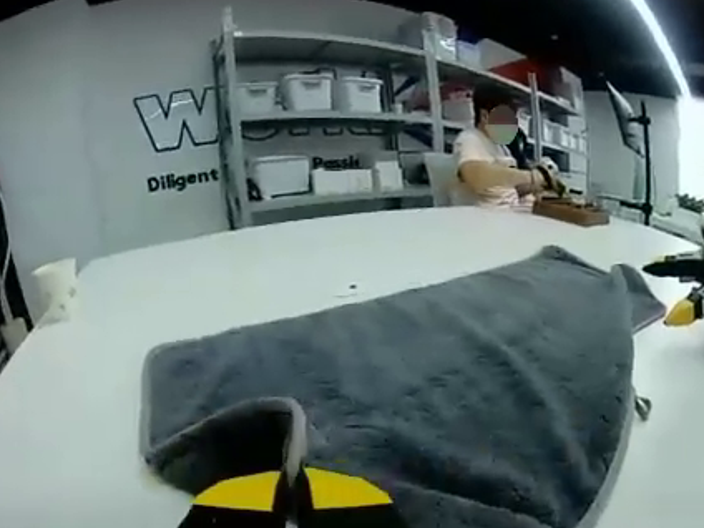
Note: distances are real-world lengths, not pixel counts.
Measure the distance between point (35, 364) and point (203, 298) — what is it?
0.828 feet

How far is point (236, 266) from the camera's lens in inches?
23.72

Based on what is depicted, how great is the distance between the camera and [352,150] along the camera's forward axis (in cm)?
295.9

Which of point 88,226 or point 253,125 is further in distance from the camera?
point 253,125

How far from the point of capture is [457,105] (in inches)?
114.21

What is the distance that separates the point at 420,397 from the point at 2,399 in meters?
0.411

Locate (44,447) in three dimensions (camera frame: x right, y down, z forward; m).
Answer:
(-0.231, 0.133, 0.160)

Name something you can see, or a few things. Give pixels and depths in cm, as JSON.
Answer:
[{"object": "seated person", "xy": [490, 160], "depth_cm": 154.6}, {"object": "paper cup", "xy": [55, 288], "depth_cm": 37.3}, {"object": "grey towel", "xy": [449, 400], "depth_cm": 24.1}, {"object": "white table", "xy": [67, 467], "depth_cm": 15.0}]

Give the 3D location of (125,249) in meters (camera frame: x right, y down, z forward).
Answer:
(-1.623, -0.154, 2.168)

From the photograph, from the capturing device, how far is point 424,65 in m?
2.735

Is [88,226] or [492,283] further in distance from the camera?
[88,226]

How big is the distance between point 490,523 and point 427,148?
3484mm

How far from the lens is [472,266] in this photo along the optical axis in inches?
22.67

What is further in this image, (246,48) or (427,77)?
(427,77)

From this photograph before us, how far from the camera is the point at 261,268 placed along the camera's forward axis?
58.7 centimetres

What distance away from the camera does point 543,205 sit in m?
1.266

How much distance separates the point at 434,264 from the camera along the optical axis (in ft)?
1.924

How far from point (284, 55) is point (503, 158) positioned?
1771mm
